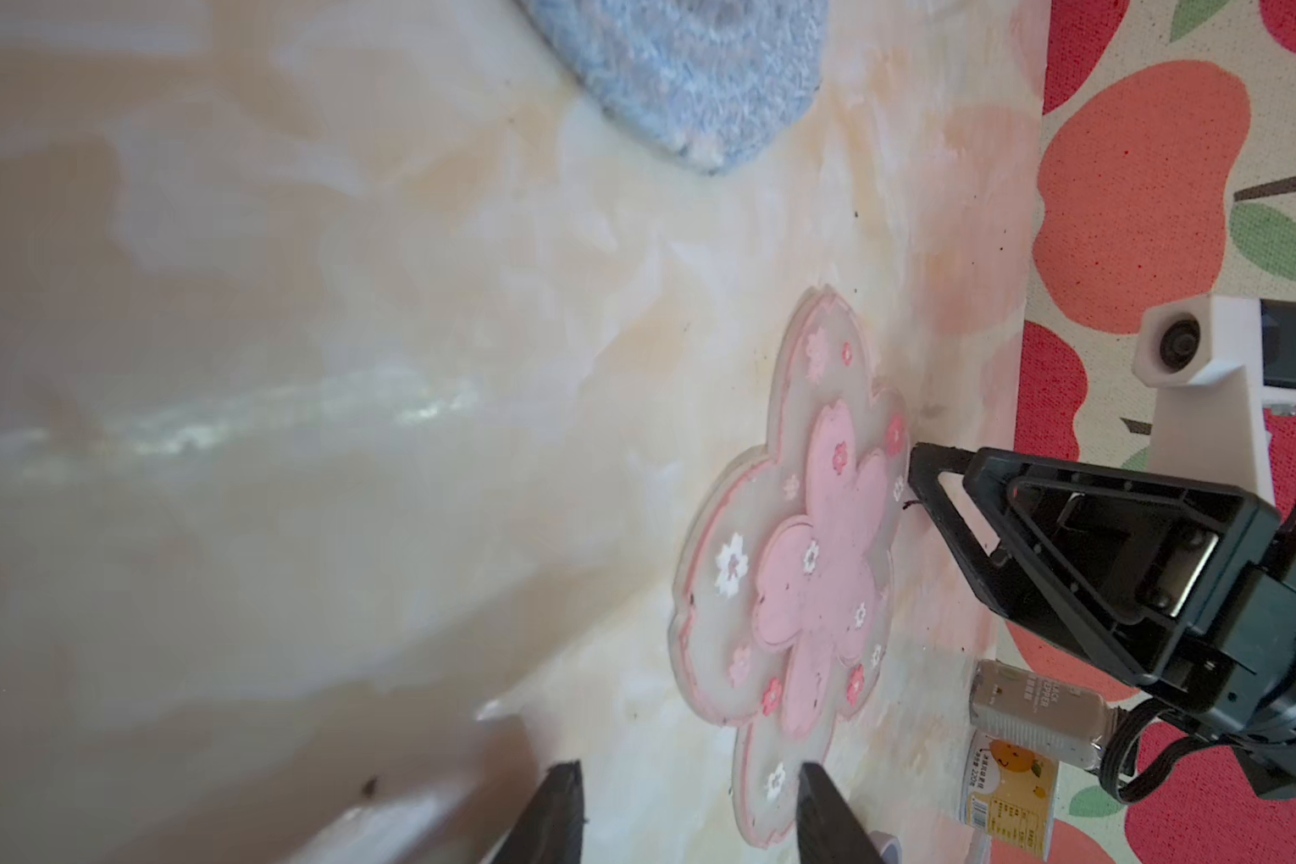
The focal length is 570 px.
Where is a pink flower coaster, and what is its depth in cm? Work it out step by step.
Pixel: (777, 639)
Endpoints: (754, 844), (817, 292)
Size in the image = √((817 - 754)² + (844 - 292)²) = 556 px
Physical size ≈ 15.2 cm
Distance from the camera = focal length × physical size / size in the image = 570 × 15.2 / 556 = 15.6 cm
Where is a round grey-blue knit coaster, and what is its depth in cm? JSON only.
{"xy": [692, 46], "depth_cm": 10.0}
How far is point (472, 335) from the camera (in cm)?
8.0
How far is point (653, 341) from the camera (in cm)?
11.0
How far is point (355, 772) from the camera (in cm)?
7.3
